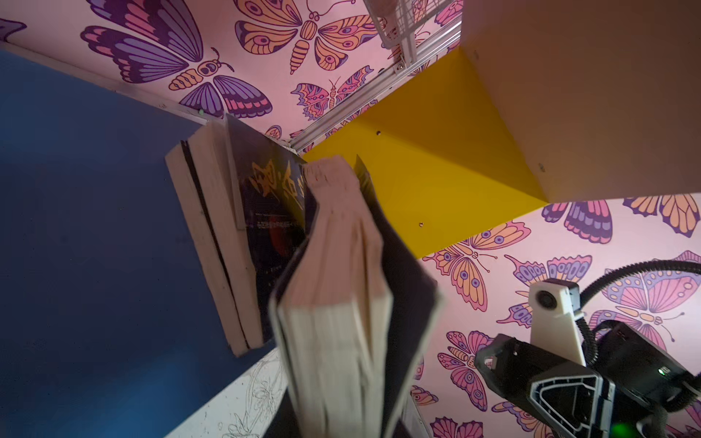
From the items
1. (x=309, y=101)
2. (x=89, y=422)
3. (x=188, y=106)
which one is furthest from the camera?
(x=309, y=101)

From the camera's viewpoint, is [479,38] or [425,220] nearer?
[479,38]

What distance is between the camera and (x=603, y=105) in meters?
0.137

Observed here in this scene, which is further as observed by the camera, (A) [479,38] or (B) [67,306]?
(A) [479,38]

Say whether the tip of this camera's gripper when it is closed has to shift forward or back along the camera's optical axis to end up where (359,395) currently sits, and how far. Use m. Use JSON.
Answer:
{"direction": "back", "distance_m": 0.042}

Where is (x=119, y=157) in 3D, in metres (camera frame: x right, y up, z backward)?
(-0.138, 0.033, -0.157)

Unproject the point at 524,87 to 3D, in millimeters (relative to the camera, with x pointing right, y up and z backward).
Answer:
(158, 99, -206)

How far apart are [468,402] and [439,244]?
0.642 metres

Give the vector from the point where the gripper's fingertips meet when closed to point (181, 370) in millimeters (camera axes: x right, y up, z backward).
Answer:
(-86, -31, -43)

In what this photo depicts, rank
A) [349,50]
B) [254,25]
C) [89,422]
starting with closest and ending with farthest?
[89,422] < [254,25] < [349,50]

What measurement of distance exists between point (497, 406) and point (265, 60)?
96.3 cm

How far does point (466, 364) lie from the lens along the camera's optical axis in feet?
2.236

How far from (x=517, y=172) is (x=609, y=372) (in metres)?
0.244

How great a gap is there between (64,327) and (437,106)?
14.16 inches

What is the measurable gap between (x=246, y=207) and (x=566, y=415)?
352mm

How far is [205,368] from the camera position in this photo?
0.149 m

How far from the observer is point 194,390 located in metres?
0.139

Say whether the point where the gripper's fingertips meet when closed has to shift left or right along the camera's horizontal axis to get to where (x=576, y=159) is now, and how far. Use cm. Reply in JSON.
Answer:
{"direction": "right", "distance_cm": 18.0}

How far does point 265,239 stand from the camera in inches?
7.20

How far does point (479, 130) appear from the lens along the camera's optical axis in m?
0.288

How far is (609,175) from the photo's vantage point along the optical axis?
0.515 ft

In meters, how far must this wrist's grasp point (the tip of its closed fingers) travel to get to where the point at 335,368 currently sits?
0.048

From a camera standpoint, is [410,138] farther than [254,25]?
No

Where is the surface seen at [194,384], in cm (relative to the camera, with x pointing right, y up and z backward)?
(-8.1, -9.1, -14.0)

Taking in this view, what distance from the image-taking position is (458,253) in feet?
2.205

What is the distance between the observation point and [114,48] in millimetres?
324

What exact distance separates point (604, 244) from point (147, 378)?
0.836m
